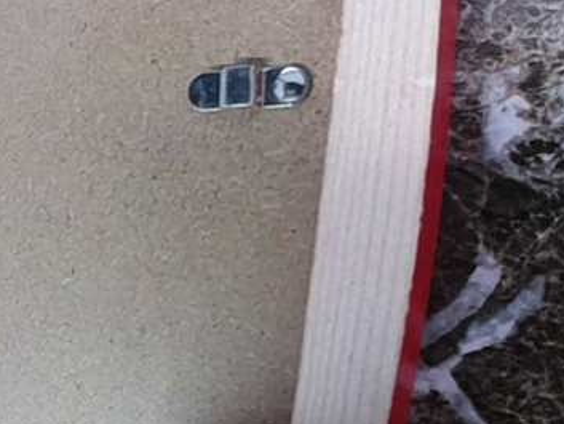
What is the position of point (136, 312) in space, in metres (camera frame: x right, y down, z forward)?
(-0.030, 0.020, 0.108)

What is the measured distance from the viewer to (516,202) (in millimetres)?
90

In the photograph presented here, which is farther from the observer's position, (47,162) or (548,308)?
(47,162)

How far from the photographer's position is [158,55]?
10.9 cm

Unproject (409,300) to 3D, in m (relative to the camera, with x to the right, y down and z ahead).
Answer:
(0.019, 0.013, 0.079)

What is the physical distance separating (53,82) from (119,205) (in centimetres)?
3.8

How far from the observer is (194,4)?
0.11 metres

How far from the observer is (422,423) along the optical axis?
0.310 ft

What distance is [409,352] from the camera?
85 millimetres

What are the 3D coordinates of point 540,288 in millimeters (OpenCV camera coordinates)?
(45, 13, 88)

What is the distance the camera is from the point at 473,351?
92mm

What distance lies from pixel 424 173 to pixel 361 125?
0.01 meters

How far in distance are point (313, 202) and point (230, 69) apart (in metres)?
0.03

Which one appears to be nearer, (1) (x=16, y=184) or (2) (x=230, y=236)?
(2) (x=230, y=236)

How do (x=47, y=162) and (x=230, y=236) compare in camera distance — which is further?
(x=47, y=162)

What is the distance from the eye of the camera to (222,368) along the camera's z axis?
0.326 feet

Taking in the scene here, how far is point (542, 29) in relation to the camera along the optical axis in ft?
0.29

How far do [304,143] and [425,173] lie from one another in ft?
0.08

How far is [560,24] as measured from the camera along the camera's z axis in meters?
0.09

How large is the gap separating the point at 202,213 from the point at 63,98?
48 mm

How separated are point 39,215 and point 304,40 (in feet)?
0.24
